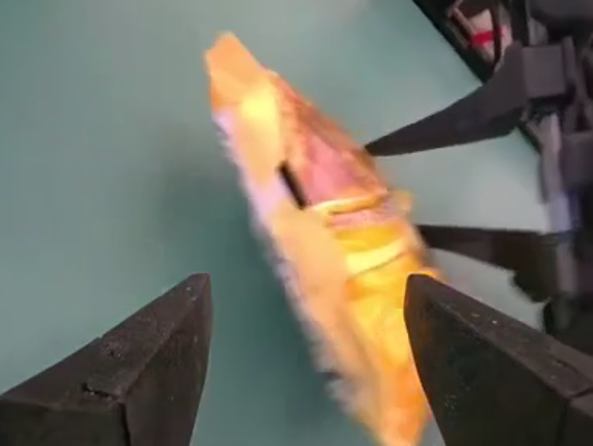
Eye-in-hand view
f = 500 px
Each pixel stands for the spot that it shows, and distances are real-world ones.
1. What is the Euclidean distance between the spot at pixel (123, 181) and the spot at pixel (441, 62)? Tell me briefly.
Roughly 34.4 centimetres.
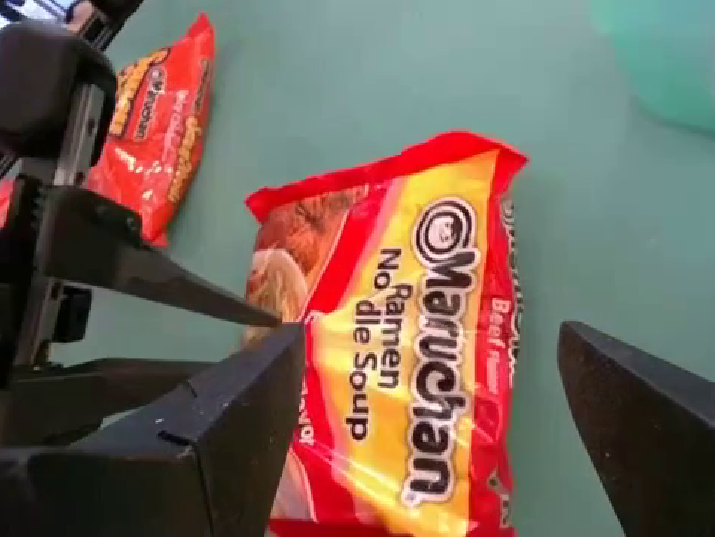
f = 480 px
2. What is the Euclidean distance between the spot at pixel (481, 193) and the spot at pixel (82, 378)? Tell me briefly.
Roughly 14.2 centimetres.
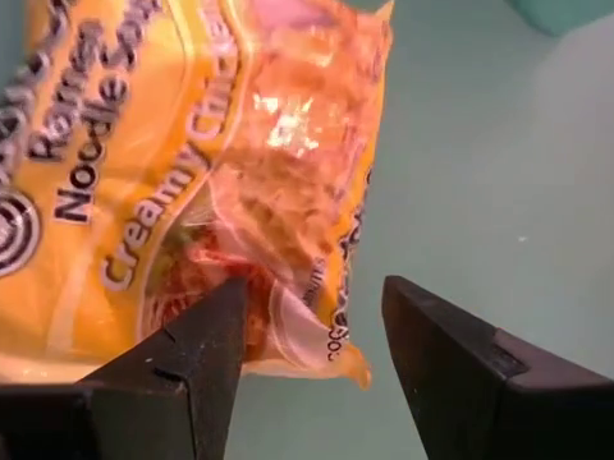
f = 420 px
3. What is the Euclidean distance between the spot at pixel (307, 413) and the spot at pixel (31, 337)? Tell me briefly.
Roughly 9.6 centimetres.
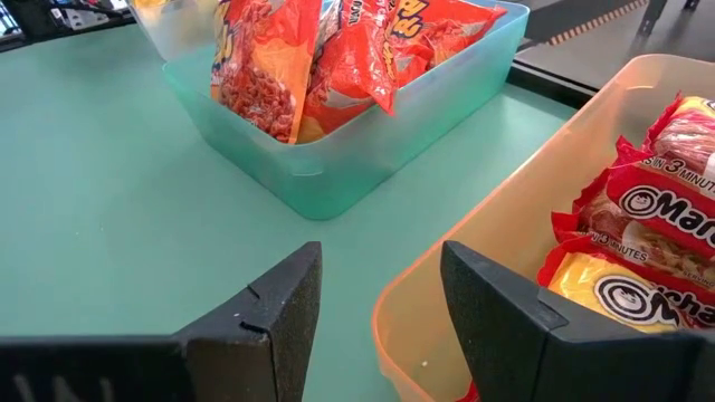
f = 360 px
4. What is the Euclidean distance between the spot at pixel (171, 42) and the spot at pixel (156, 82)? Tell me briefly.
Roughly 10.1 centimetres.
